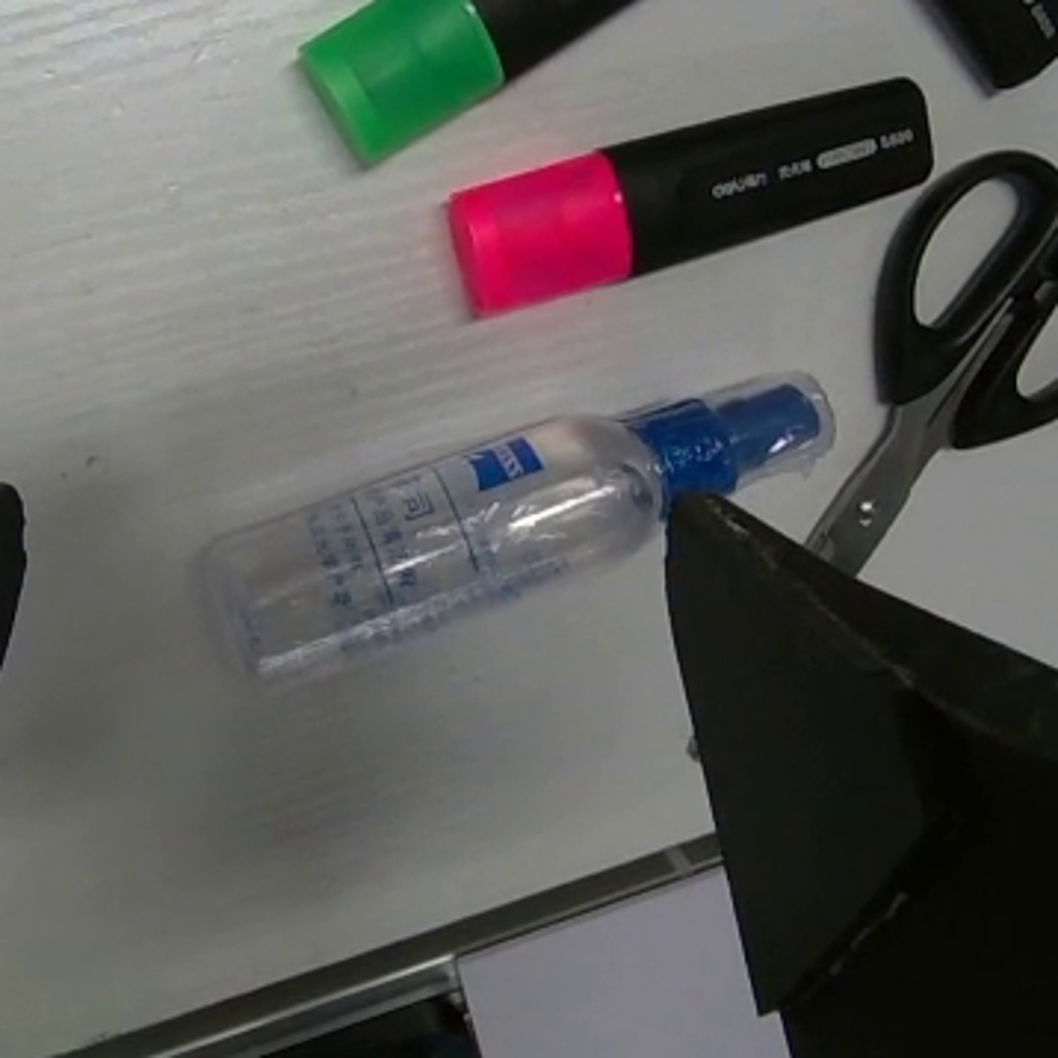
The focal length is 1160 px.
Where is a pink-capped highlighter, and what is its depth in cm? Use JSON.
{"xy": [642, 208], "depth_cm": 23.3}
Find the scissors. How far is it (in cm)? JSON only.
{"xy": [950, 370], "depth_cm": 26.3}
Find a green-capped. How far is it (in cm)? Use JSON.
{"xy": [397, 69], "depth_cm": 21.9}
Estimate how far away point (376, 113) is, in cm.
22.1
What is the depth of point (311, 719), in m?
0.26
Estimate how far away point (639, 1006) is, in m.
0.29
